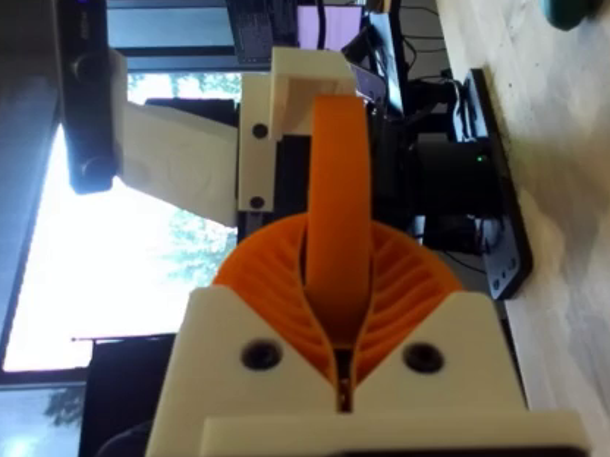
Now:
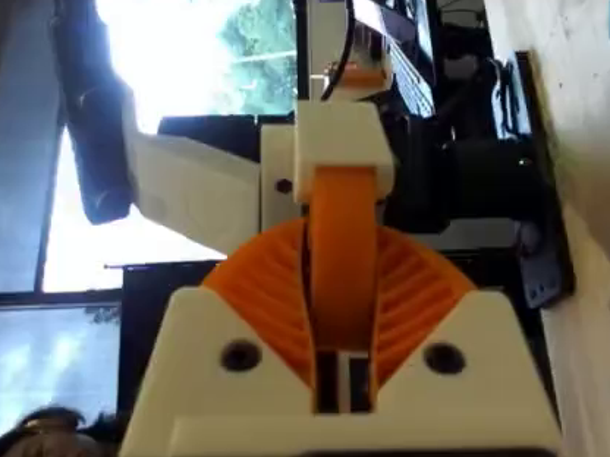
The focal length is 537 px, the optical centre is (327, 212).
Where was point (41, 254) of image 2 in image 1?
[6, 328]
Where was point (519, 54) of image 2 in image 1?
[475, 71]
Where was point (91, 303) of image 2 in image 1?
[54, 383]
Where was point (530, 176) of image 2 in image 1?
[487, 170]
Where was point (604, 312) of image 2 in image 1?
[561, 277]
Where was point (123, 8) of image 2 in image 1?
hidden
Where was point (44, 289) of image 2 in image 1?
[5, 367]
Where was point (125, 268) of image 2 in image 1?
[94, 341]
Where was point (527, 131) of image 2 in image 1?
[484, 134]
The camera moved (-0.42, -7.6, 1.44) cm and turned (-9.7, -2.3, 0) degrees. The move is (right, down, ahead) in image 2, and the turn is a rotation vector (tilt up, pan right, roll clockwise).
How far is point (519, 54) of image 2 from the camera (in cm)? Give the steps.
In image 1: (475, 71)
Lens distortion: small
Without the rotation = (475, 71) rotated by (9.7, 2.3, 0) degrees = (509, -34)
Shift in y = -34 - 54 = -88 px
Pixels from centre = -34 - 212 = -246 px
Depth = (focal length * move down - pixels from centre * move ahead) / shift = (537 * (-7.6) - (-246) * 1.44) / (-88) = (-4081.2 - (-354.24)) / (-88) = -3726.96 / (-88) = 42.4 cm
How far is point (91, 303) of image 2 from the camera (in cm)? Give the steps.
In image 1: (54, 383)
Lens distortion: small
Without the rotation = (54, 383) rotated by (9.7, 2.3, 0) degrees = (90, 285)
Shift in y = 285 - 303 = -18 px
Pixels from centre = 285 - 212 = 73 px
Depth = (focal length * move down - pixels from centre * move ahead) / shift = (537 * (-7.6) - 73 * 1.44) / (-18) = (-4081.2 - 105.12) / (-18) = -4186.32 / (-18) = 232.6 cm
